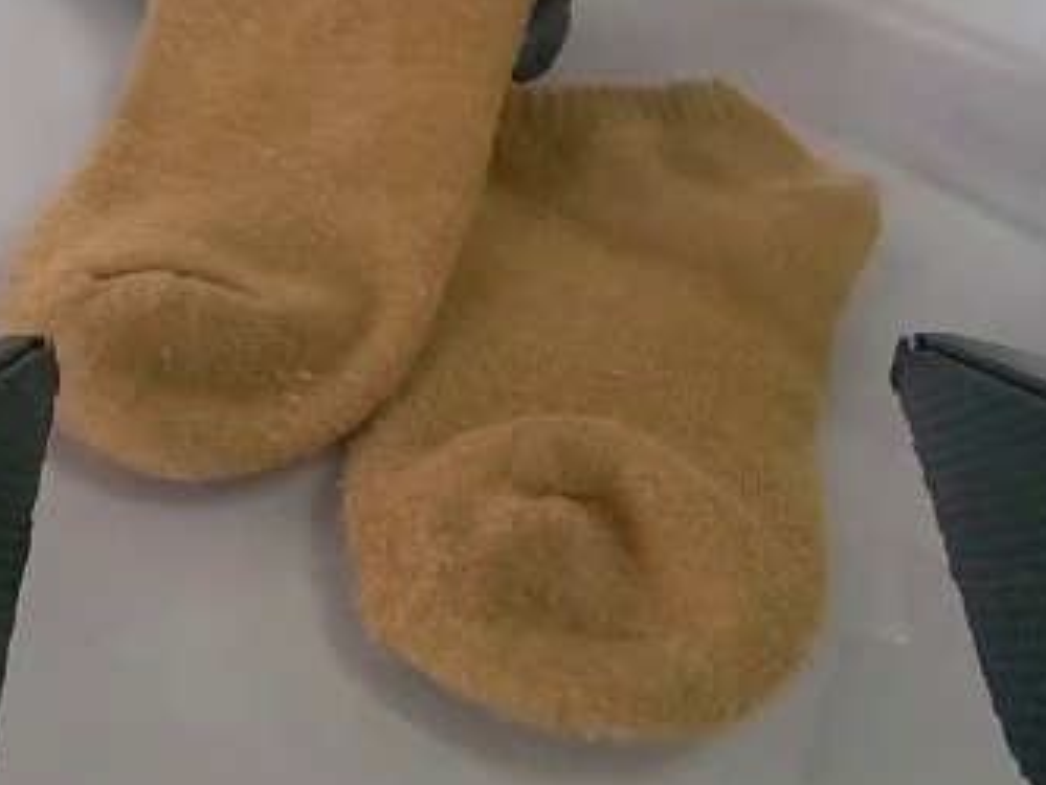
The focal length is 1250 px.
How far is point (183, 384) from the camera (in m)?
0.193
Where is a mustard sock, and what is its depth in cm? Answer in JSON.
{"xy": [582, 491], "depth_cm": 18.1}
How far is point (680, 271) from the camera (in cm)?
23.3
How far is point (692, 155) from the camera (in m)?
0.261
